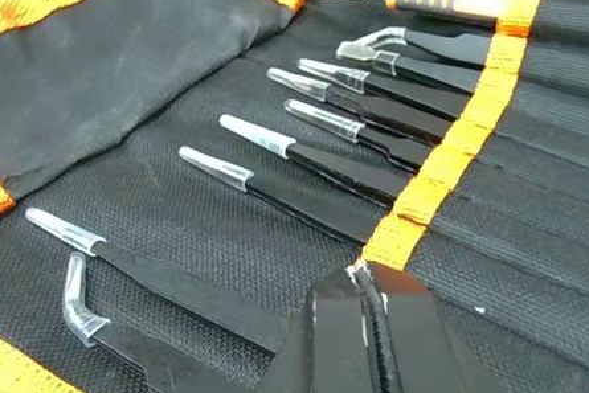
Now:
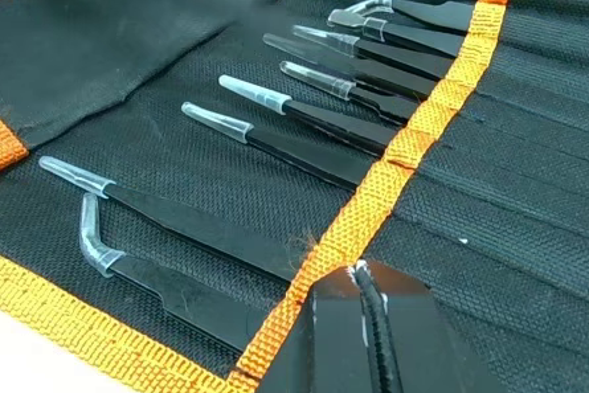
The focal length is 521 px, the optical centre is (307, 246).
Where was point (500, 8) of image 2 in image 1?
[521, 41]
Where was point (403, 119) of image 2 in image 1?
[414, 165]
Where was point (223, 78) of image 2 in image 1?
[224, 118]
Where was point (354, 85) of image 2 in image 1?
[363, 126]
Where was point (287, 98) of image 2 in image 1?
[292, 141]
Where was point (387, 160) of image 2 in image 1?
[396, 215]
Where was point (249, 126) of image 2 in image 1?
[249, 173]
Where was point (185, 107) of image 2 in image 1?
[183, 151]
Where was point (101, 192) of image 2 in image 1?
[88, 250]
